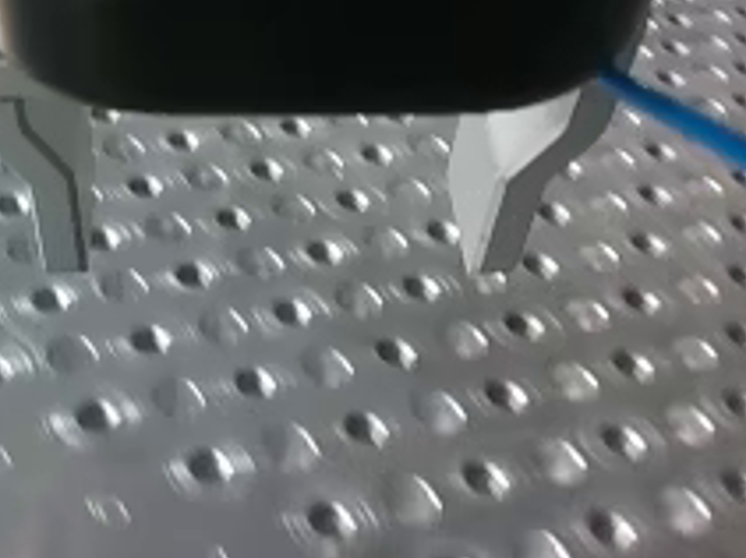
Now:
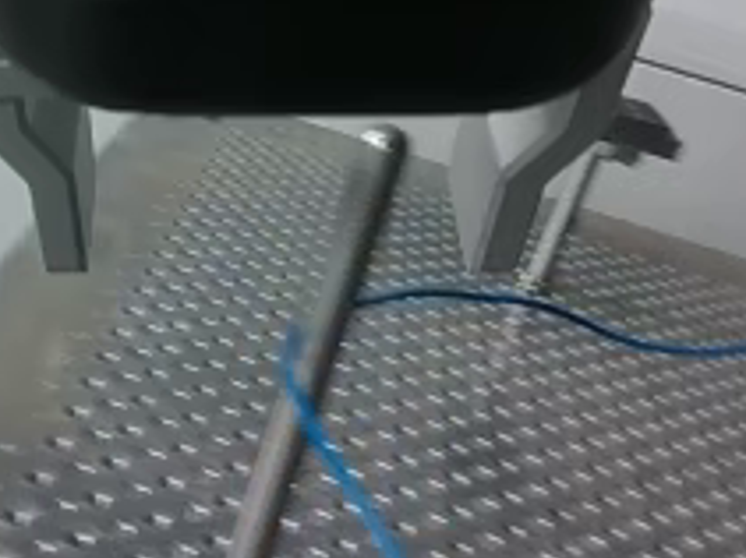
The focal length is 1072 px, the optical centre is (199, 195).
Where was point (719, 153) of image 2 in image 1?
out of view
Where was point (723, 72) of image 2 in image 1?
out of view
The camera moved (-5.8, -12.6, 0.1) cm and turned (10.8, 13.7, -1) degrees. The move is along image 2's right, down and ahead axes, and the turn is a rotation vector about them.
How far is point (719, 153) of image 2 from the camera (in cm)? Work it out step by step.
Match in image 1: out of view, so can't triangulate
Estimated depth ≈ 113.5 cm
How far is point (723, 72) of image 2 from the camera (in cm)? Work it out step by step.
Match in image 1: out of view, so can't triangulate
Estimated depth ≈ 111.7 cm
